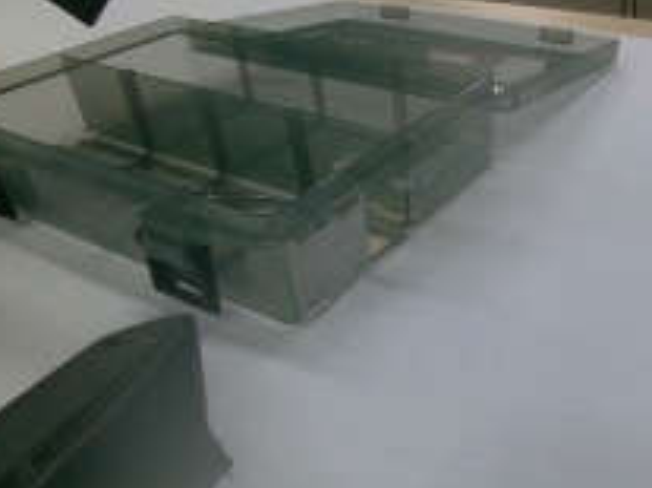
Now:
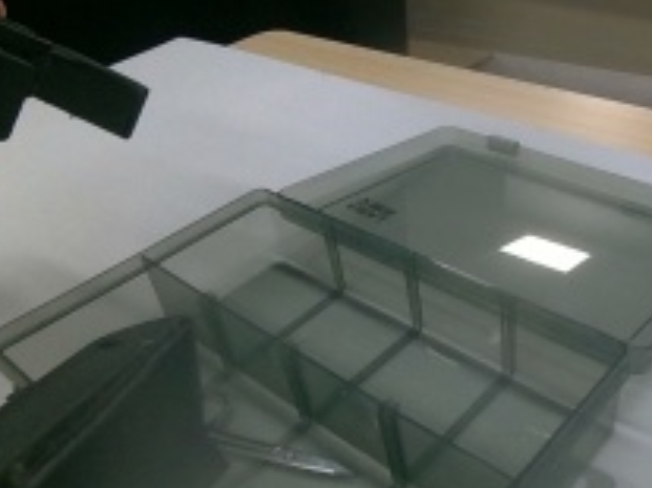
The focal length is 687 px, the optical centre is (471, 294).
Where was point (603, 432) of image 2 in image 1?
[482, 161]
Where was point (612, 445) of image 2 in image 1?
[490, 173]
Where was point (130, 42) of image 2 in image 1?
out of view
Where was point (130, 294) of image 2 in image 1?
[54, 91]
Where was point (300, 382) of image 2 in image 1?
[219, 129]
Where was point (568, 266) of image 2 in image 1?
hidden
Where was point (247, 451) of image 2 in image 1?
hidden
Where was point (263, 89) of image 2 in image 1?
out of view
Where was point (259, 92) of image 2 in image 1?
out of view
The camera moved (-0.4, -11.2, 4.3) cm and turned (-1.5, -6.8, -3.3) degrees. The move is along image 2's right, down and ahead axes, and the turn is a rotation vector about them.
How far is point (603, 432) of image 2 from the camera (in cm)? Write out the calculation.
Same point in image 1: (482, 161)
Lens distortion: small
With the camera's turn undone = (482, 161) rotated by (1.5, 6.8, 3.3) degrees = (573, 144)
Parallax in y = 144 - 432 = -288 px
Pixels from centre = 144 - 294 = -150 px
Depth = (focal length * move down - pixels from centre * move ahead) / parallax = (687 * (-11.2) - (-150) * 4.3) / (-288) = (-7694.4 - (-645)) / (-288) = -7049.4 / (-288) = 24.5 cm
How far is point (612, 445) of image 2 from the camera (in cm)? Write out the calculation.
Same point in image 1: (490, 173)
Lens distortion: small
With the camera's turn undone = (490, 173) rotated by (1.5, 6.8, 3.3) degrees = (580, 157)
Parallax in y = 157 - 445 = -288 px
Pixels from centre = 157 - 294 = -137 px
Depth = (focal length * move down - pixels from centre * move ahead) / parallax = (687 * (-11.2) - (-137) * 4.3) / (-288) = (-7694.4 - (-589.1)) / (-288) = -7105.3 / (-288) = 24.7 cm
